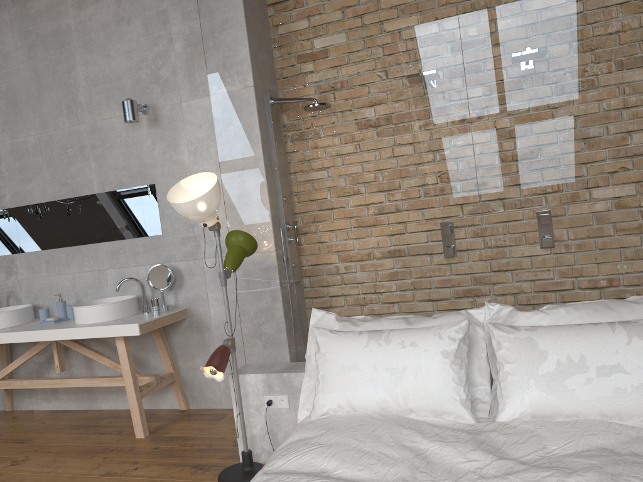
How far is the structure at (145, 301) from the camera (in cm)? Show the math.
Edge pixels: (117, 285), (149, 311)
Real span ≈ 30.8 cm
Span in pixels = √((149 − 117)² + (311 − 285)²) = 41 px
Focal length ≈ 560 px
Distance = focal length × real span ÷ span in pixels = 560 × 30.8 ÷ 41 = 420.7 cm
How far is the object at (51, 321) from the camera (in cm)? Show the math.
Edge pixels: (40, 322), (66, 319)
Real span ≈ 19.2 cm
Span in pixels = √((66 − 40)² + (322 − 319)²) = 26 px
Distance = focal length × real span ÷ span in pixels = 560 × 19.2 ÷ 26 = 413.5 cm
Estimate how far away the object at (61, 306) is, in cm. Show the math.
Edge pixels: (60, 294), (62, 318)
Real span ≈ 19.0 cm
Span in pixels = √((62 − 60)² + (318 − 294)²) = 24 px
Distance = focal length × real span ÷ span in pixels = 560 × 19.0 ÷ 24 = 443.3 cm
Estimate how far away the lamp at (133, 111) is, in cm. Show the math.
Edge pixels: (122, 110), (149, 110)
Real span ≈ 19.1 cm
Span in pixels = 149 − 122 = 27 px
Distance = focal length × real span ÷ span in pixels = 560 × 19.1 ÷ 27 = 396.1 cm
